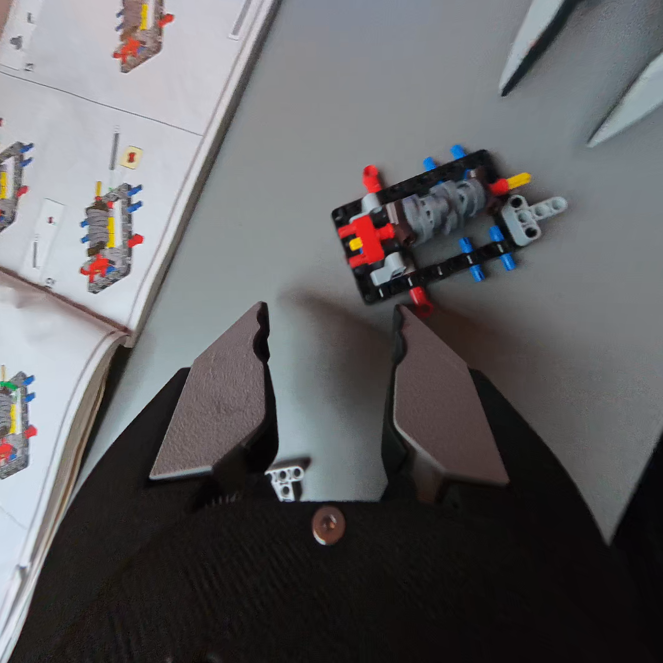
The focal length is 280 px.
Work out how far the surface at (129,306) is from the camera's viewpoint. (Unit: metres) About 0.172 metres.
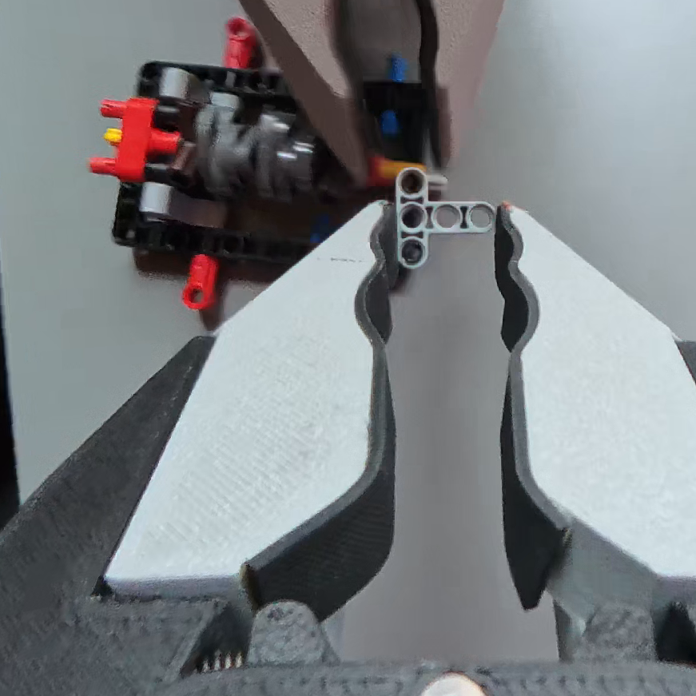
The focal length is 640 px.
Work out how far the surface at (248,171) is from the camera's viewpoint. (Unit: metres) About 0.167 metres.
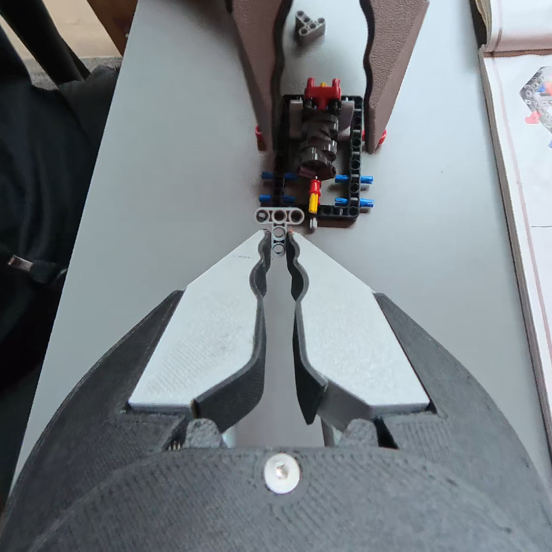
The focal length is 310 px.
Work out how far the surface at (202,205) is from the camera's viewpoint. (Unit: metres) About 0.206 metres.
